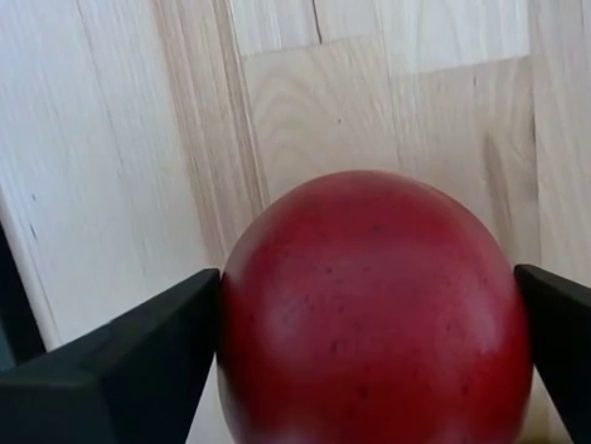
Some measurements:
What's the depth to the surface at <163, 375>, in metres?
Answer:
About 0.075 metres.
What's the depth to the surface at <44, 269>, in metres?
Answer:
About 0.144 metres.
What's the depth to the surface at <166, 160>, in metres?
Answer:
About 0.132 metres.
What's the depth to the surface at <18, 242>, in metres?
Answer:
About 0.142 metres.
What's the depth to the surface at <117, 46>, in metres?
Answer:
About 0.124 metres.
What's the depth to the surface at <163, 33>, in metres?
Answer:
About 0.123 metres.
